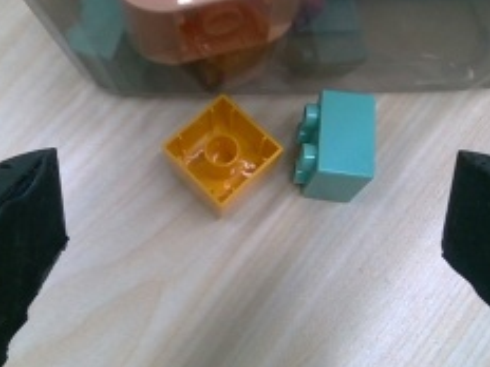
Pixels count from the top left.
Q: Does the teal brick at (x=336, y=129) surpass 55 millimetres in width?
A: no
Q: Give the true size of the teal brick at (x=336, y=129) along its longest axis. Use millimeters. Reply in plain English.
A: Around 40 millimetres, longest side.
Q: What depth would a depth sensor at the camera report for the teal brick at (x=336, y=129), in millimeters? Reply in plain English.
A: About 159 millimetres from the camera.
